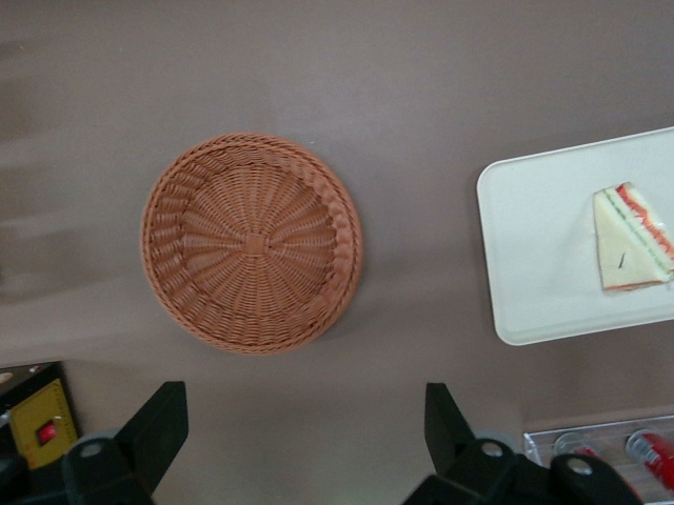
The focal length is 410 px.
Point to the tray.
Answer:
[537, 263]

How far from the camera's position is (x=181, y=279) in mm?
573

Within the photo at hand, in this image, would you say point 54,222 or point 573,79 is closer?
point 573,79

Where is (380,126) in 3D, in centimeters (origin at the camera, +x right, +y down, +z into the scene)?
(5.5, -17.7, 54.9)

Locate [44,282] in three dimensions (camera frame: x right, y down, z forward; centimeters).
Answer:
(-44.3, 3.7, 60.9)

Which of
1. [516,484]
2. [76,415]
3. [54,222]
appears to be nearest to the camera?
[516,484]

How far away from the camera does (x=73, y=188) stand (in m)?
0.58

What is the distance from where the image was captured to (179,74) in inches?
21.51

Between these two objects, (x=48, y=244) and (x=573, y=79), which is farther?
(x=48, y=244)

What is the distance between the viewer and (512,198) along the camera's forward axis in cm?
55.8

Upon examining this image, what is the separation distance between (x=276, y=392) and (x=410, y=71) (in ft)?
1.64

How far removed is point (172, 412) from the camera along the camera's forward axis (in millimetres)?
135

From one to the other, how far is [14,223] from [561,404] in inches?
33.70

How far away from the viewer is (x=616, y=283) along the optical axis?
1.803ft

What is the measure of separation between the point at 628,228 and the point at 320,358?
448 mm

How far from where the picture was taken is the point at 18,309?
0.62 meters

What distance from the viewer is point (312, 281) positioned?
1.890ft

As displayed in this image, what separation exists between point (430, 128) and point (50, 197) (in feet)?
1.79
